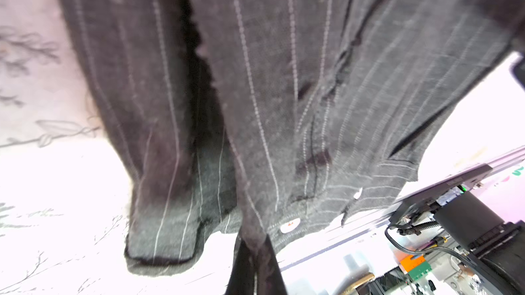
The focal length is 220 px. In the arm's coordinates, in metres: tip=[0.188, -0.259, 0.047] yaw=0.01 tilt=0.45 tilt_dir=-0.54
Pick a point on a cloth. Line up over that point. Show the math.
Cloth: pixel (284, 42)
Spot straight below the gripper: (226, 169)
Error right in the image ≈ 0.015 m
Error up in the image ≈ 0.075 m
Image right, in the arm's axes = (cos(yaw), sin(yaw)) = (cos(0.01), sin(0.01)) = (1.000, 0.010)
Image up, in the arm's axes = (-sin(yaw), cos(yaw)) = (-0.010, 1.000)
Move = error right × image right + error up × image up = 0.015 × (1.000, 0.010) + 0.075 × (-0.010, 1.000) = (0.014, 0.075) m
New position = tip + move = (0.188, -0.259) + (0.014, 0.075) = (0.202, -0.184) m
Distance to move = √(0.014² + 0.075²) = 0.076 m
Lined up before the move (within 0.02 m)? 0.076 ≥ 0.02, so no
